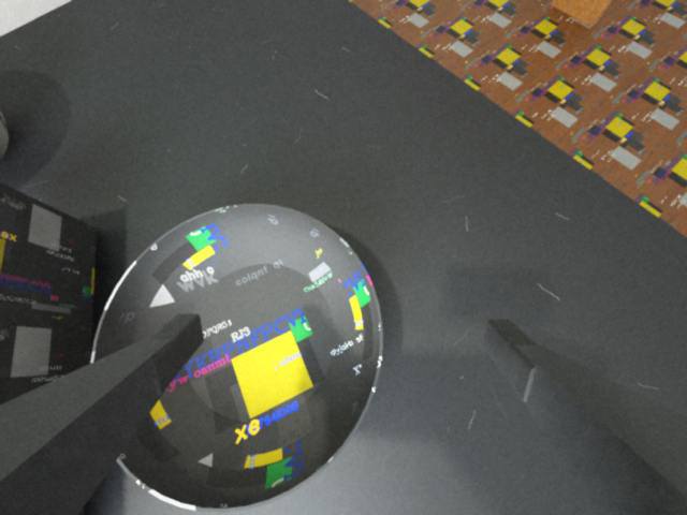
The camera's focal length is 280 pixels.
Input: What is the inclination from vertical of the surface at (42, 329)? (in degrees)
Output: 0
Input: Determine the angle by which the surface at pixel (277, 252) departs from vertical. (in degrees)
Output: 53
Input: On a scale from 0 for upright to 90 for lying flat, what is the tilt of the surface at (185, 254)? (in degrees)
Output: 34
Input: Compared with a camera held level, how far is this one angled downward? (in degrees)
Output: 71
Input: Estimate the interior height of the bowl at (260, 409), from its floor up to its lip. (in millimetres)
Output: 36
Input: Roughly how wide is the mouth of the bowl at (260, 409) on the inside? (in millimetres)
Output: 149
